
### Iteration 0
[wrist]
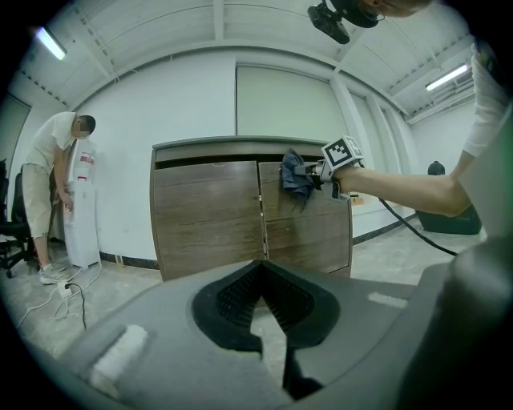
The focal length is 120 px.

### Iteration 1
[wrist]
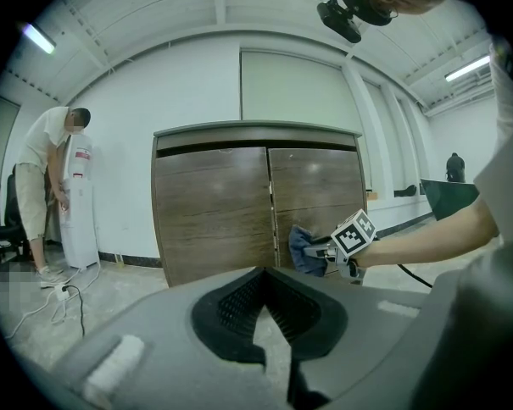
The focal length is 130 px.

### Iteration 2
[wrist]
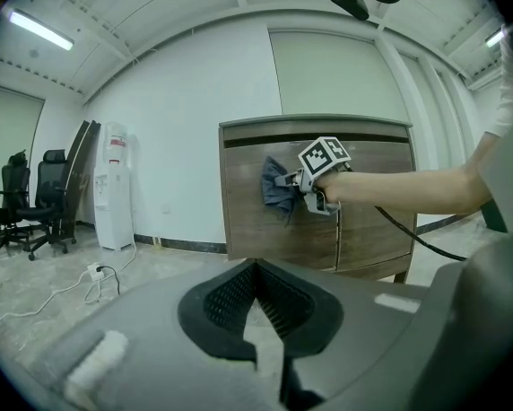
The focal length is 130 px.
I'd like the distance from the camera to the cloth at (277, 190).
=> 38.2 centimetres
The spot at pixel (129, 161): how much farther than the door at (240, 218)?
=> 61.9 centimetres
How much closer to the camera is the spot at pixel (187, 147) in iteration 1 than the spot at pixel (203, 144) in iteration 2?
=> 60.3 centimetres
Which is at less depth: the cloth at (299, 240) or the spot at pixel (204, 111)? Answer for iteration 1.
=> The cloth at (299, 240)
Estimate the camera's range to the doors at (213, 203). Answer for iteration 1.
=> 36.3 centimetres
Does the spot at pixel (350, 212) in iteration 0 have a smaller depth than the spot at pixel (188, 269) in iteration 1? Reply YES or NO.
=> NO
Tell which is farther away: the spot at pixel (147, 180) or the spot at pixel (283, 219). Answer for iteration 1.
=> The spot at pixel (147, 180)
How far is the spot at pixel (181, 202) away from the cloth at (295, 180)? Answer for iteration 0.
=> 37.2 centimetres
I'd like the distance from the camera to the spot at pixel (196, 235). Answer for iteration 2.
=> 105.8 centimetres
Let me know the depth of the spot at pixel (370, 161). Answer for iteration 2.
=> 37.1 centimetres
